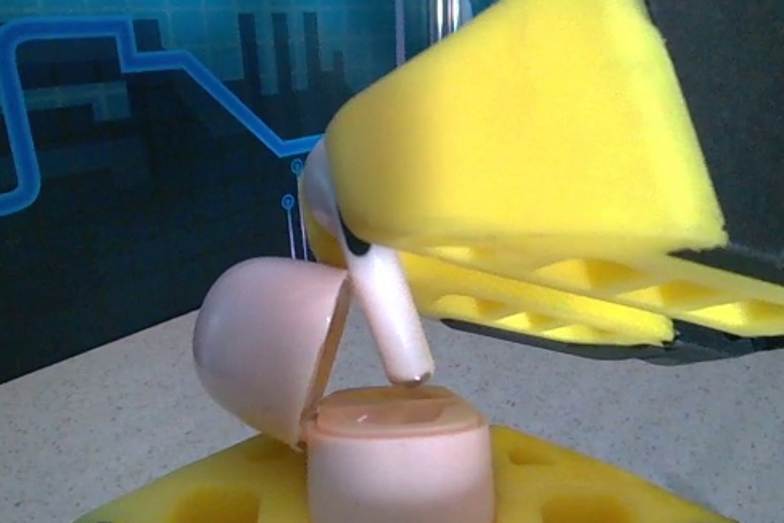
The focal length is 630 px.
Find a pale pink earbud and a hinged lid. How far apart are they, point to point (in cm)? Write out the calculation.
Pale pink earbud: pixel (392, 321), depth ≈ 7.1 cm
Hinged lid: pixel (266, 345), depth ≈ 6.4 cm
Gap across the image ≈ 1.3 cm
Depth gap = 7.1 − 6.4 = 0.7 cm
Distance = √(gap across the image² + depth gap²) = √(1.3² + 0.7²) = 1.5 cm
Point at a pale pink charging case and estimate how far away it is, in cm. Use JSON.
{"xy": [398, 490], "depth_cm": 5.8}
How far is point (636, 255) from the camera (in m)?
0.061
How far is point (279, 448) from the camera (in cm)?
7.7
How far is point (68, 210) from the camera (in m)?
0.549
